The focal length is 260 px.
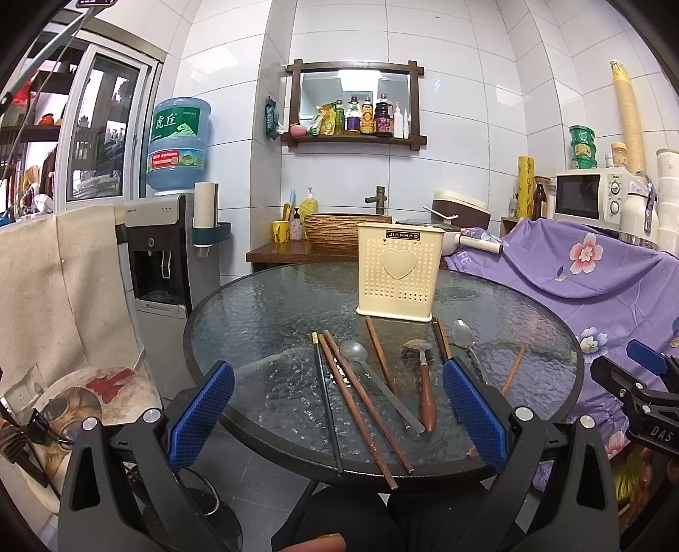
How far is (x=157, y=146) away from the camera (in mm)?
715

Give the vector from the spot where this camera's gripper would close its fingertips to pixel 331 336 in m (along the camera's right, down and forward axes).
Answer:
(-0.011, 0.038, 0.235)

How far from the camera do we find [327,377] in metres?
0.29

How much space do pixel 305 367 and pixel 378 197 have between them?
1119 mm

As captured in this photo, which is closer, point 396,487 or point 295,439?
point 396,487

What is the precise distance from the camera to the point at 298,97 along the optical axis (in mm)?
1182

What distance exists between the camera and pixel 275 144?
3.906 feet

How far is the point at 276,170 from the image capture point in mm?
1268

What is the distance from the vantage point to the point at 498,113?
1105mm

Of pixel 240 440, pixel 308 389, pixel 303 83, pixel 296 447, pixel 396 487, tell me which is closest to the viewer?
pixel 396 487

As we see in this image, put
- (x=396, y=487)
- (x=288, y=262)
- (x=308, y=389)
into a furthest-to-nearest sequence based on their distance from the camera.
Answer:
(x=288, y=262) → (x=308, y=389) → (x=396, y=487)

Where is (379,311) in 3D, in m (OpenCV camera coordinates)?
(0.070, 0.046, 0.451)

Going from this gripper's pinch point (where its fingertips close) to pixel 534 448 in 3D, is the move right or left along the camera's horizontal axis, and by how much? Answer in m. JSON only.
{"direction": "right", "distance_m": 0.054}

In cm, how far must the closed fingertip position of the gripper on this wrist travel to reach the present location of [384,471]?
11.4

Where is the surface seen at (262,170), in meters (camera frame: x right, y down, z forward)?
(-0.358, -0.541, 1.099)

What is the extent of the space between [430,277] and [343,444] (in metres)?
0.30

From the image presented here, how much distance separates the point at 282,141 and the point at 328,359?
1.36 meters

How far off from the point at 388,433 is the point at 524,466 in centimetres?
17.8

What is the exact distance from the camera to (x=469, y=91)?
1.09m

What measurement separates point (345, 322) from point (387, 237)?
0.16 m

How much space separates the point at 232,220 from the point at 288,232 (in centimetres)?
33.0

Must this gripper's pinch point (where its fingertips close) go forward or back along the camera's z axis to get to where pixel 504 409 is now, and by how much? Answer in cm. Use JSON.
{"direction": "back", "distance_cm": 6.4}

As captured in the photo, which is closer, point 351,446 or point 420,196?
point 351,446

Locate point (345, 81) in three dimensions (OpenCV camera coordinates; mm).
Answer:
(36, -1171, 1161)

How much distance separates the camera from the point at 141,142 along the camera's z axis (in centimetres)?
79.2

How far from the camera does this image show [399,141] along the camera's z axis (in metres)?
1.18

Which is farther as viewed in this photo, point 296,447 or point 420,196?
point 420,196
